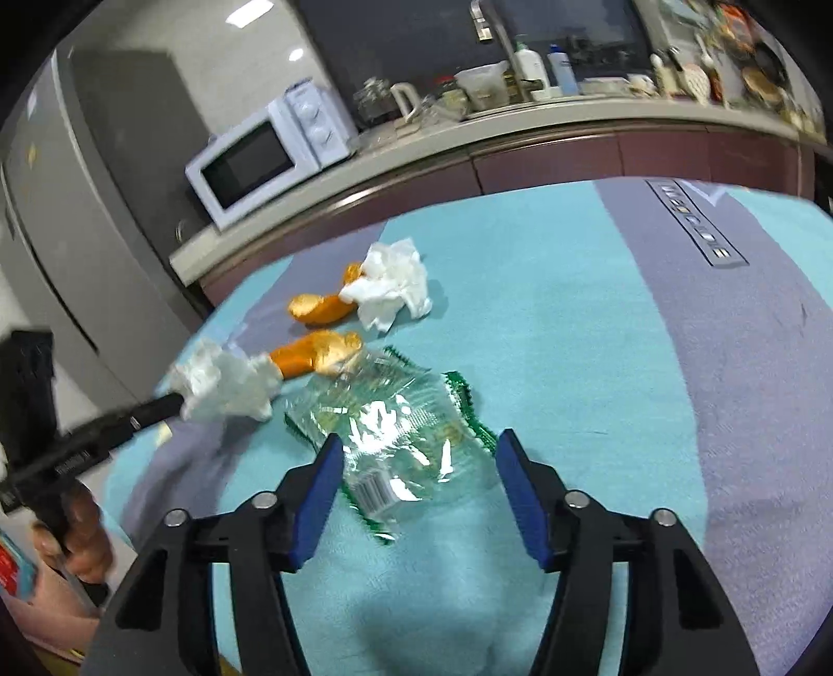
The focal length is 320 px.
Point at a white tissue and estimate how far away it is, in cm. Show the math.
Pixel: (394, 280)
Endpoints: (346, 302), (425, 268)
Apparent span = sqrt((425 - 346)^2 + (302 - 268)^2) = 86 px
True span ≈ 6.0 cm
Depth = focal length * true span / apparent span = 320 * 6.0 / 86 = 22.3 cm
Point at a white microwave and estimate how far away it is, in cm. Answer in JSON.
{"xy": [305, 132], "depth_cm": 62.4}
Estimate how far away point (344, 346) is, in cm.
21.2
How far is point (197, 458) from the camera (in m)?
0.206
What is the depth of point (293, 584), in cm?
11.6
